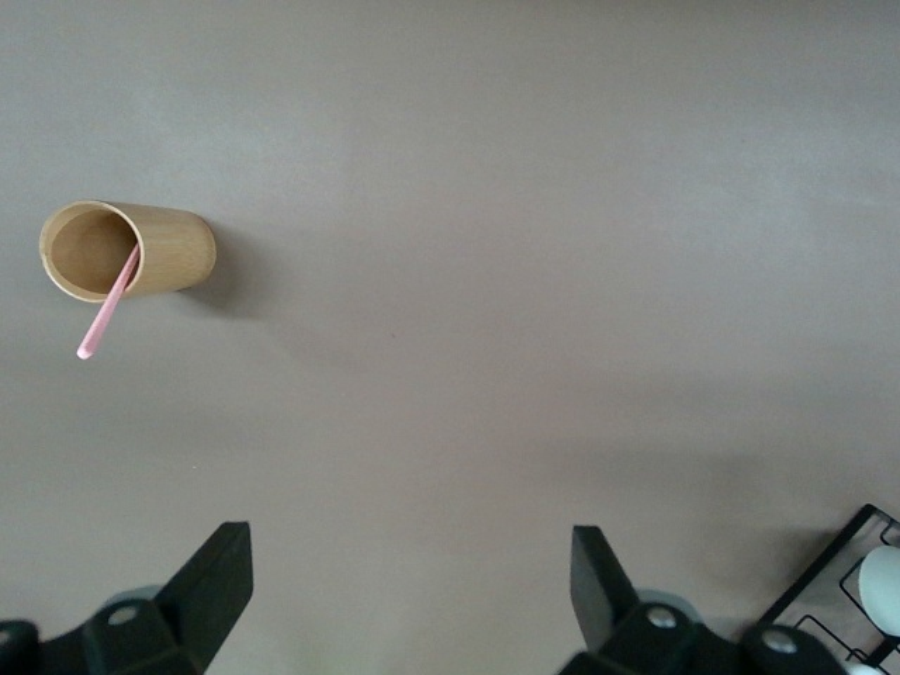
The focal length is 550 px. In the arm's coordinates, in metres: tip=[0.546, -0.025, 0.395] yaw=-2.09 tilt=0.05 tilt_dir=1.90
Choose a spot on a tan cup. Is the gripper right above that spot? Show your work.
Tan cup: at (89, 238)
Going straight down, the gripper lands at: (451, 339)
Error right in the image ≈ -0.307 m
Error up in the image ≈ 0.103 m
Image right, in the arm's axes = (cos(yaw), sin(yaw)) = (cos(-2.09), sin(-2.09)) = (-0.496, -0.868)
Image up, in the arm's axes = (-sin(yaw), cos(yaw)) = (0.868, -0.496)
Move = error right × image right + error up × image up = -0.307 × (-0.496, -0.868) + 0.103 × (0.868, -0.496) = (0.242, 0.215) m
Target = tip + move = (0.546, -0.025) + (0.242, 0.215) = (0.788, 0.190) m
Distance to move = √(0.242² + 0.215²) = 0.324 m
Lined up (within 0.02 m)? 0.324 ≥ 0.02, so no
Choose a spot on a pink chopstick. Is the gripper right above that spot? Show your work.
Pink chopstick: at (92, 338)
Going straight down, the gripper lands at: (451, 339)
Error right in the image ≈ -0.239 m
Error up in the image ≈ 0.033 m
Image right, in the arm's axes = (cos(yaw), sin(yaw)) = (cos(-2.09), sin(-2.09)) = (-0.496, -0.868)
Image up, in the arm's axes = (-sin(yaw), cos(yaw)) = (0.868, -0.496)
Move = error right × image right + error up × image up = -0.239 × (-0.496, -0.868) + 0.033 × (0.868, -0.496) = (0.147, 0.191) m
Target = tip + move = (0.546, -0.025) + (0.147, 0.191) = (0.693, 0.166) m
Distance to move = √(0.147² + 0.191²) = 0.241 m
Lined up (within 0.02 m)? 0.241 ≥ 0.02, so no
